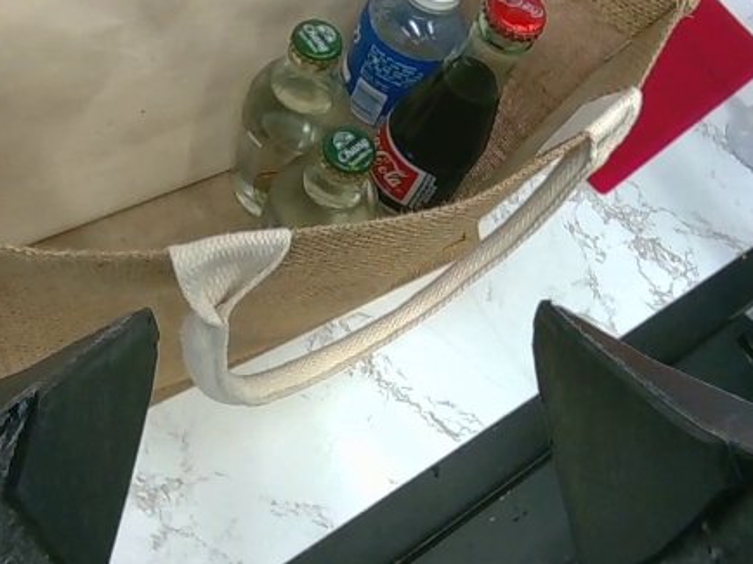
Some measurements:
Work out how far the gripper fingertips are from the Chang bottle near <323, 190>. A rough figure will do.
0.20 m away.
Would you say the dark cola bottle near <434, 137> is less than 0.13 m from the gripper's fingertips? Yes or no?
no
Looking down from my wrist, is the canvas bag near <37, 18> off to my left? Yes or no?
yes
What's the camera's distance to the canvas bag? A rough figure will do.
I'd say 0.31 m.
